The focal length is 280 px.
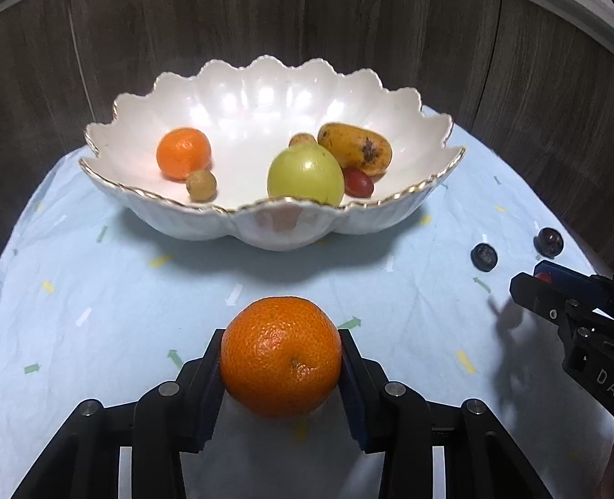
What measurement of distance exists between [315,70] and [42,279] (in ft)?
1.104

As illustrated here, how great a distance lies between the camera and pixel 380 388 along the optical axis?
7.6 centimetres

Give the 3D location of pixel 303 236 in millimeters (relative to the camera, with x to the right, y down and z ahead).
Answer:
(-2, -6, 124)

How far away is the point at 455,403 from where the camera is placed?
114 mm

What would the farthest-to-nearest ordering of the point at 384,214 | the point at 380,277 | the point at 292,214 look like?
the point at 380,277, the point at 384,214, the point at 292,214

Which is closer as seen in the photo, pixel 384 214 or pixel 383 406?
pixel 383 406

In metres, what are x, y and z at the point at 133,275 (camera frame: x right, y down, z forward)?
(-0.106, 0.015, 0.149)

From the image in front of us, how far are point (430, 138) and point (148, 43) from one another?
0.404 meters

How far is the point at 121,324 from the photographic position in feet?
0.417

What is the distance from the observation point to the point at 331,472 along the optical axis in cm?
9.2

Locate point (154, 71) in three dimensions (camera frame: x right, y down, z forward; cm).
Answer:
(-22.6, -28.2, 32.4)

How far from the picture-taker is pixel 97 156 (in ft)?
0.461

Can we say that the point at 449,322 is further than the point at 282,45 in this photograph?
No

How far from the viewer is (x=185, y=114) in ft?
0.806

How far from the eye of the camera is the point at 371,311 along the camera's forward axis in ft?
0.492

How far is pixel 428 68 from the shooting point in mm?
368

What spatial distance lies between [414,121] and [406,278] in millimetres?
146

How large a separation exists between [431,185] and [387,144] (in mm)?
93

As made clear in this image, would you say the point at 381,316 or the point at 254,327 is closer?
the point at 254,327

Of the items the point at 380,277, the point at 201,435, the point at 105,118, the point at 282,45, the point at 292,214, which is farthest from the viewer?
the point at 282,45

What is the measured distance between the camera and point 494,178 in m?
0.262

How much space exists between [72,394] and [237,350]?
0.108 m

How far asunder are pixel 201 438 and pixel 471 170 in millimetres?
328
